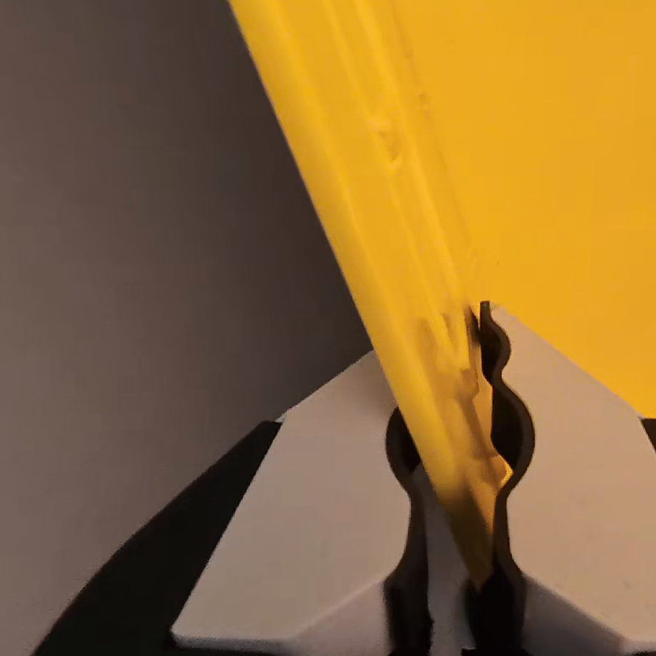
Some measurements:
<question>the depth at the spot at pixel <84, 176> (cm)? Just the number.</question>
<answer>18.8</answer>
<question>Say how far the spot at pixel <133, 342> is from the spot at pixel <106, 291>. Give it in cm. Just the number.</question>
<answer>1.8</answer>
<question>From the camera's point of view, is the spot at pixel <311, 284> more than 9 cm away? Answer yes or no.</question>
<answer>Yes</answer>
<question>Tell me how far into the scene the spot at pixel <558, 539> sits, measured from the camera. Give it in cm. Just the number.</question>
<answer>6.8</answer>
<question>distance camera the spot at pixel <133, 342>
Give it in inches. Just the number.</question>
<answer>8.2</answer>
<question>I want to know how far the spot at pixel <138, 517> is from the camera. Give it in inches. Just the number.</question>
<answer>9.5</answer>
